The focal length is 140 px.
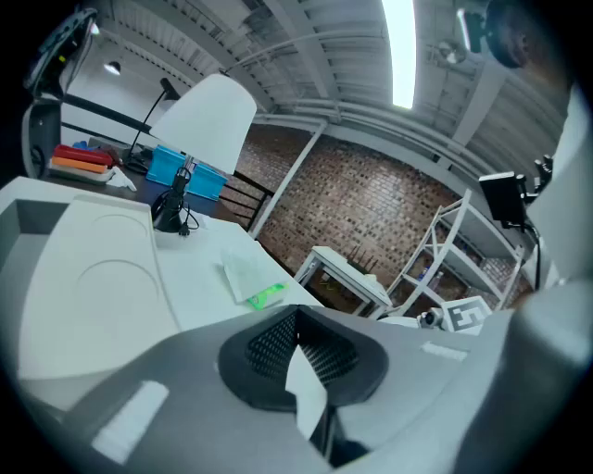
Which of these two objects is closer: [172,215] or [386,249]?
[172,215]

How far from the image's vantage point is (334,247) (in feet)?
6.32

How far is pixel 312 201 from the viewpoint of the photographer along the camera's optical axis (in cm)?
212.3

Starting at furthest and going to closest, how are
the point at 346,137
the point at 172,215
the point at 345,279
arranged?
the point at 346,137 > the point at 345,279 > the point at 172,215

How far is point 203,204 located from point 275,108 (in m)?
3.75

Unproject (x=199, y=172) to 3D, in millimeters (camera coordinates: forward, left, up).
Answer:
(594, 494, 328)

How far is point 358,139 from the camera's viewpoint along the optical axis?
1.84 metres

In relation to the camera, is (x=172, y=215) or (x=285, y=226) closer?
(x=172, y=215)

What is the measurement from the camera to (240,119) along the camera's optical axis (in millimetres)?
224

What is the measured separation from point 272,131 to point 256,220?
2.09 metres

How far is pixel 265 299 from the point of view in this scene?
0.25 metres

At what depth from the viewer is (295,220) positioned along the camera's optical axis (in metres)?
2.23

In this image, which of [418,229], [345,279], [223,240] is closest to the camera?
[223,240]

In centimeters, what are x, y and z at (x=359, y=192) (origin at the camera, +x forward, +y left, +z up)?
(181.4, -88.7, 62.7)

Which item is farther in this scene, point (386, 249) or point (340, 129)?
point (340, 129)

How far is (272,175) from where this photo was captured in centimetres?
255.1

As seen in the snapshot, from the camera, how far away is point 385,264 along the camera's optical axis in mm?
1590

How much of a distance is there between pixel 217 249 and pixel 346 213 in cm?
181.7

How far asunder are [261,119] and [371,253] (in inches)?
153.32

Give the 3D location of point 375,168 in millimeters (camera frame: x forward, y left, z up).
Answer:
(1724, -1124, 966)

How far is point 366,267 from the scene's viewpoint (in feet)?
5.58

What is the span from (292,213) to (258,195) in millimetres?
748

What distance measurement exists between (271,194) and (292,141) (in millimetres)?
1208
